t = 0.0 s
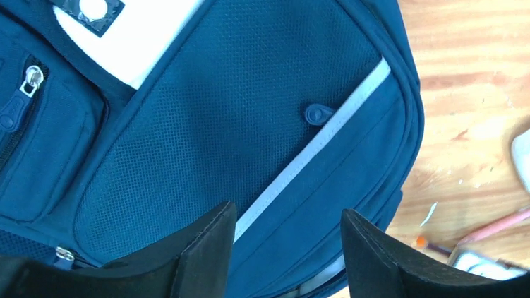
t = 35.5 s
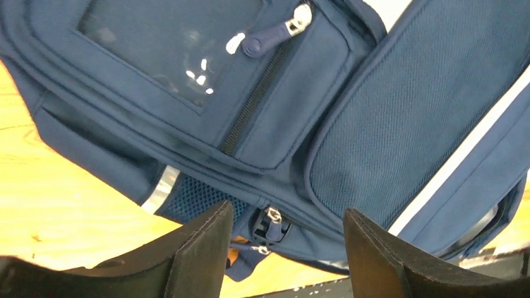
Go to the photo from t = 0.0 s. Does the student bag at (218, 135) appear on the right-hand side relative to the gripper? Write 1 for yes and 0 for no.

0

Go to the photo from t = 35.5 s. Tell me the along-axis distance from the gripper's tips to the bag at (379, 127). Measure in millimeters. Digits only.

78

